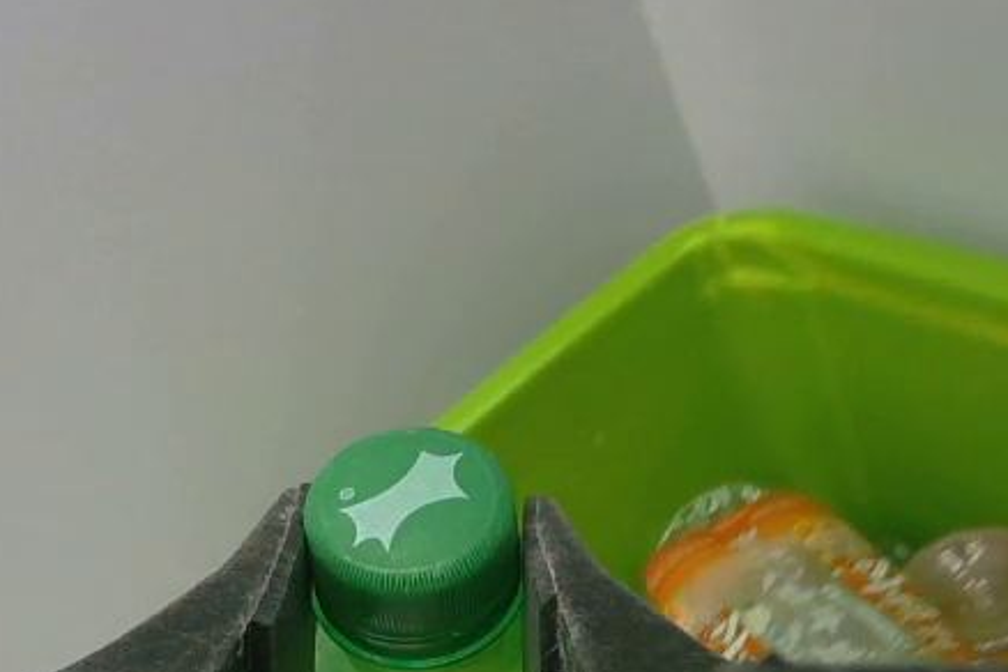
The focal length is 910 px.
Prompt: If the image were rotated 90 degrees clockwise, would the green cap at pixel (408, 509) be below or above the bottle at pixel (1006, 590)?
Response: Above.

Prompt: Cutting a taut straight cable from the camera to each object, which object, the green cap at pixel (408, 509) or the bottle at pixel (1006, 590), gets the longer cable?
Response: The bottle.

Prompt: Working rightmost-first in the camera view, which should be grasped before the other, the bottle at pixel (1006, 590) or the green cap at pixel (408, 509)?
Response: The bottle.

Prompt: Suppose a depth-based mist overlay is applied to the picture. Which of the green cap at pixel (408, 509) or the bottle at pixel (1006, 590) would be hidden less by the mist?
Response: The green cap.

